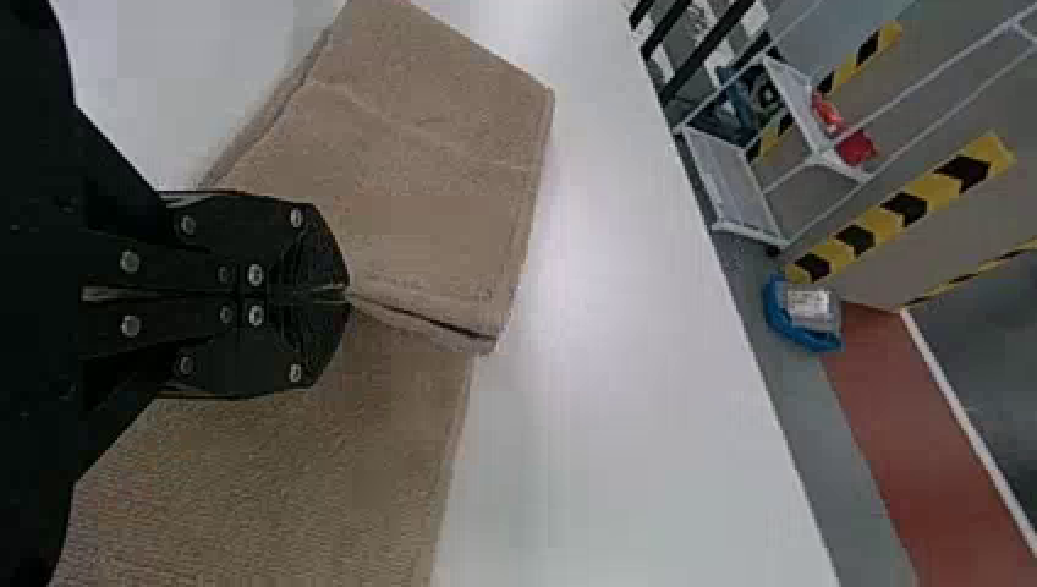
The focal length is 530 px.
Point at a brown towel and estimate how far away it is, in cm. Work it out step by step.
Position in the image: (397, 135)
Endpoints: (285, 85), (525, 245)
Span in pixels = √((525 - 285)² + (245 - 85)²) = 288 px
Actual span ≈ 18.3 cm
Distance = focal length · actual span / span in pixels = 530 · 18.3 / 288 = 33.7 cm
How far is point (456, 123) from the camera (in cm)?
37.3
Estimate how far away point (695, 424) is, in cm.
36.3
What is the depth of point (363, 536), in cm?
22.7
